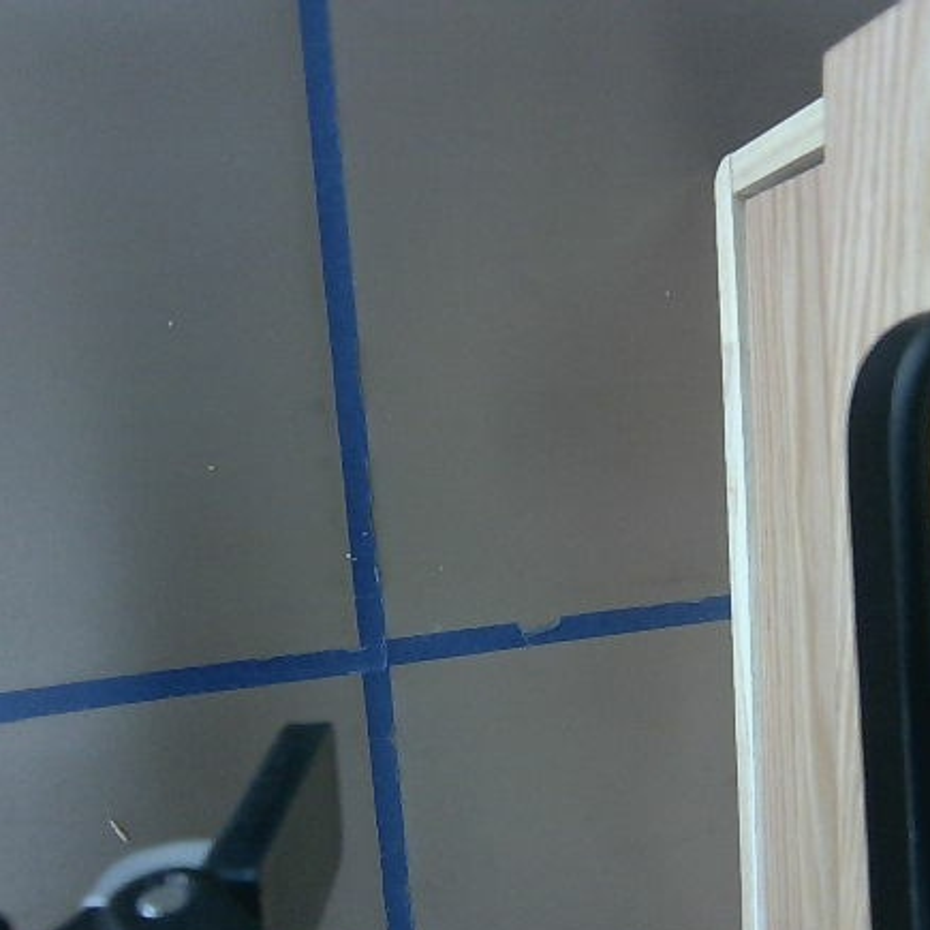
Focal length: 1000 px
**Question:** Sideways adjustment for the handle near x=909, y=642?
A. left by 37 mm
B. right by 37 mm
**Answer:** B

